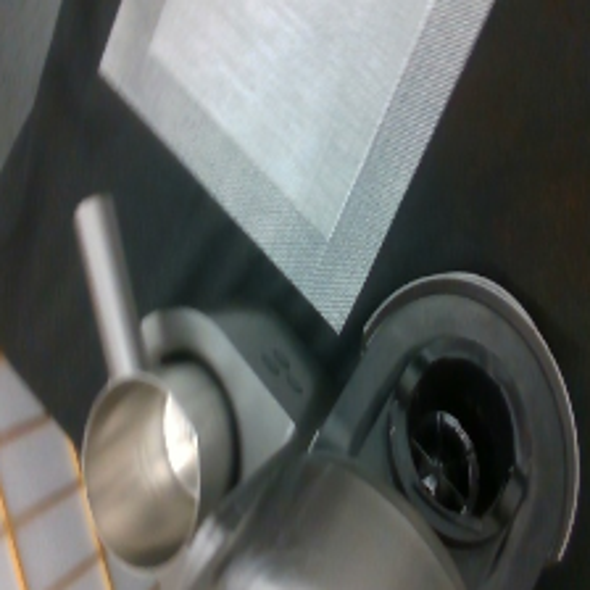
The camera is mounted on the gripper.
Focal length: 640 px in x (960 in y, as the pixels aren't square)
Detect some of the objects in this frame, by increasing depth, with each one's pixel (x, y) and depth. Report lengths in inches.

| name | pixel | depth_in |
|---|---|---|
| metal cup with handle | [159, 443] | 20.6 |
| silver placemat | [309, 122] | 23.1 |

